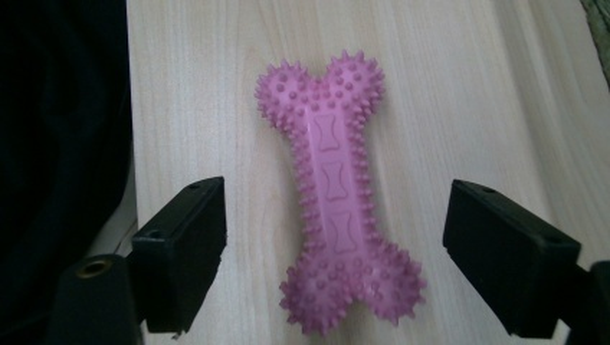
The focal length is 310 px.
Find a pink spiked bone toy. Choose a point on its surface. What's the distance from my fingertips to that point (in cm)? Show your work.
Where the fingertips would meet: at (329, 190), depth: about 11.2 cm
Pink spiked bone toy: at (353, 266), depth: about 12.1 cm
Ahead = object depth - fingertip depth = 12.1 - 11.2 = 0.9 cm
Right of the fingertips: about 1.0 cm
Down from the fingertips: about 3.0 cm
Total distance = sqrt(ahead^2 + right^2 + down^2) = sqrt(0.9^2 + 1.0^2 + 3.0^2) = 3.3 cm
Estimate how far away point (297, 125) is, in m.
0.136
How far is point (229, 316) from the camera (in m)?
0.146
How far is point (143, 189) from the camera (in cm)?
15.9
